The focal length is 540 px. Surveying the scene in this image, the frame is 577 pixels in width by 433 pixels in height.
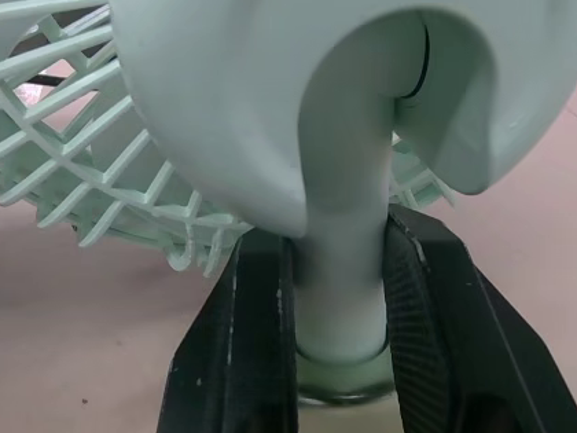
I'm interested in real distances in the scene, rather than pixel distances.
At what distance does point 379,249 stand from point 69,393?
17.3cm

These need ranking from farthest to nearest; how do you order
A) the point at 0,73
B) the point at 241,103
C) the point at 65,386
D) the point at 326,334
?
the point at 65,386, the point at 326,334, the point at 0,73, the point at 241,103

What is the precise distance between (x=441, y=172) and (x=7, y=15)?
64 mm

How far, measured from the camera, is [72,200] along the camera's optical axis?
0.089m

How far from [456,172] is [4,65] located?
6.5 cm

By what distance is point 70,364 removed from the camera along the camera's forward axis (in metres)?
0.225

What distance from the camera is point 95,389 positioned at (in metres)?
0.214

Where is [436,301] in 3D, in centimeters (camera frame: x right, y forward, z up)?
(1.8, 6.6, -1.0)

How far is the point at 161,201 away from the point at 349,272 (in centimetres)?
3.4

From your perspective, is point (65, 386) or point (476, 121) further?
point (65, 386)

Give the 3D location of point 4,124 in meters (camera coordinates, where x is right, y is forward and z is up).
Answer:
(-0.044, 0.083, 0.014)

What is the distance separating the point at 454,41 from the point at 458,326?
33 millimetres

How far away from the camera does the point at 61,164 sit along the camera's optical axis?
3.33 inches

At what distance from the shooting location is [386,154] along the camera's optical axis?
0.076 metres

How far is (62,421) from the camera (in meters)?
0.205

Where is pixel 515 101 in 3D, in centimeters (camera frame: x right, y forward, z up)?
(2.6, 6.0, 1.3)

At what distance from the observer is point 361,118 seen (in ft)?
0.223

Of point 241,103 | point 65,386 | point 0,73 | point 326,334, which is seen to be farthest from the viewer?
point 65,386

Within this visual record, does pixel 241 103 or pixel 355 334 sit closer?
pixel 241 103

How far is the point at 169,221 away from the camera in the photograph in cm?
9.6

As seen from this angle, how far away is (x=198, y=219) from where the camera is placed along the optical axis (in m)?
0.095

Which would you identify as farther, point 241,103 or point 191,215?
point 191,215
